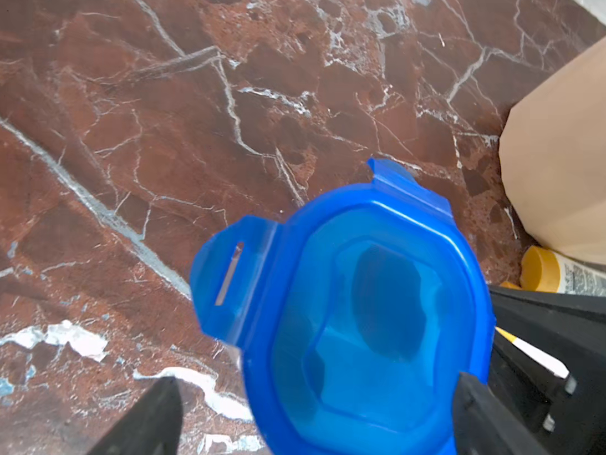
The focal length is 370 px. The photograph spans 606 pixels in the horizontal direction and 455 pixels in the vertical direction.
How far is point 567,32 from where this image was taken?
0.40 m

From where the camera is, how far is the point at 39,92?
8.64 inches

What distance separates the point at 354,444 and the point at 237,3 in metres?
0.27

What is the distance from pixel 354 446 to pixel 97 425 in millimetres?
169

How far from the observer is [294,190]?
26.7 centimetres

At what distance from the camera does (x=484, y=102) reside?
1.117ft

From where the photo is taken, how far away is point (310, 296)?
0.386 ft

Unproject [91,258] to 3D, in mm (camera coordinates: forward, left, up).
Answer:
(222, 121, -15)

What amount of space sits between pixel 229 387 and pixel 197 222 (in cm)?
9.7

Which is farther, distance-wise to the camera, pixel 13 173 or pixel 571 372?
pixel 13 173

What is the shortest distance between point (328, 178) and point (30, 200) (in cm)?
18.5

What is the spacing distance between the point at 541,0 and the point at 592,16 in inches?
3.44

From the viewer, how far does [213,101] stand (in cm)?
25.4

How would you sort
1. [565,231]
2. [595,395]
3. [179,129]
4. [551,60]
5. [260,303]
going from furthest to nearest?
[551,60], [565,231], [179,129], [595,395], [260,303]

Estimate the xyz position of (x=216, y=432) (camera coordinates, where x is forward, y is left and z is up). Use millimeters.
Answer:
(236, 50, -111)

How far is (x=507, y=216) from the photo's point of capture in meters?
0.33

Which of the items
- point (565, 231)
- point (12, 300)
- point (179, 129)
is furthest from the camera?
point (565, 231)

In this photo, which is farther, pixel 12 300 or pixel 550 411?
pixel 12 300

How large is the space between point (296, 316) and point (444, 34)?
0.32 m

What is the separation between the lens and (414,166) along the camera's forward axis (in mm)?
305

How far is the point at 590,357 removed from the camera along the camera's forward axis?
0.13 meters

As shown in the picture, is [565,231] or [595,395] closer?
[595,395]

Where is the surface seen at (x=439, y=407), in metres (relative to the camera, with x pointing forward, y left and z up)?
(0.121, -0.043, -0.051)
